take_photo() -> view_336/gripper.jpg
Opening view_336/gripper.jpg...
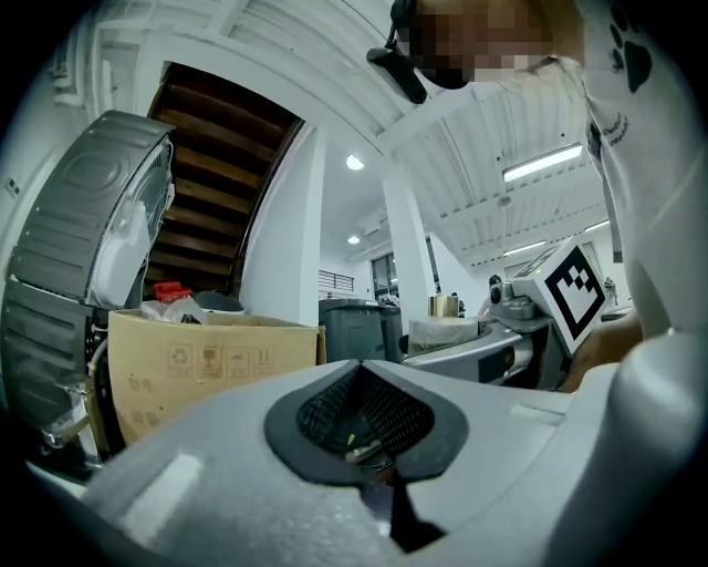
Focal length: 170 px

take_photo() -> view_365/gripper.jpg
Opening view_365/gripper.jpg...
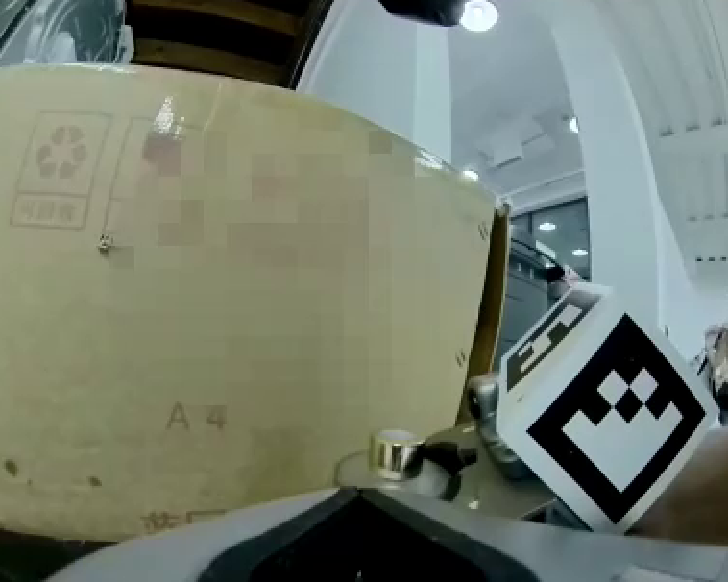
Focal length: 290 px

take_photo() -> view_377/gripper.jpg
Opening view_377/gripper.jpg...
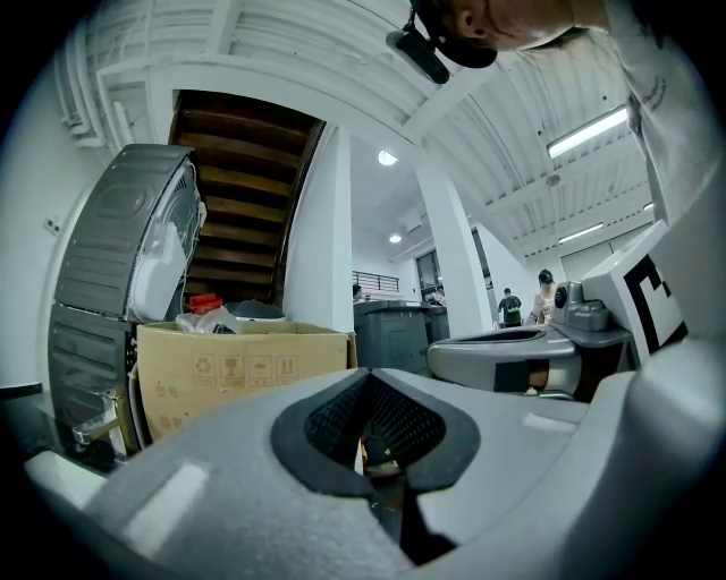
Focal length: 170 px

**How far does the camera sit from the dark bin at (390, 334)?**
Somewhere near 0.92 m.

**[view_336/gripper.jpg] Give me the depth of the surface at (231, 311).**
It's 1.03 m away.

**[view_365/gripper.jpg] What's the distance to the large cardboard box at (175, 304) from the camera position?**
Roughly 0.14 m from the viewpoint.

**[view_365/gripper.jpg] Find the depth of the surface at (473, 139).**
Estimated at 5.19 m.

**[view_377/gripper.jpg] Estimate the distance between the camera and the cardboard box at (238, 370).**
It's roughly 0.28 m from the lens.

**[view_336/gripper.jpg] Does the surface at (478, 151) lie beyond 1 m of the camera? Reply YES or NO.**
YES

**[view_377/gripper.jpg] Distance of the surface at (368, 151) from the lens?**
3.05 m.

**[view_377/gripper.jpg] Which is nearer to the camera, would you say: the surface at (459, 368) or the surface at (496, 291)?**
It looks like the surface at (459, 368) is nearer.

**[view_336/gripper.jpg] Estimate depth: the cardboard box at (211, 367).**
Somewhere near 0.25 m.

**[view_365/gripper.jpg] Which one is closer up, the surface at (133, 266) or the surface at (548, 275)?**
That would be the surface at (133, 266).

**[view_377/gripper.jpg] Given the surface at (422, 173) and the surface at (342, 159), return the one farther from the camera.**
The surface at (422, 173) is further away.

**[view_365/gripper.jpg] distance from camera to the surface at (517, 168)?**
5.50 m.

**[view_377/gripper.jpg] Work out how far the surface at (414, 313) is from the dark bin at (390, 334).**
Roughly 0.25 m.

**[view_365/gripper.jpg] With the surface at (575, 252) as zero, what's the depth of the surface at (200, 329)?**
About -4.76 m.

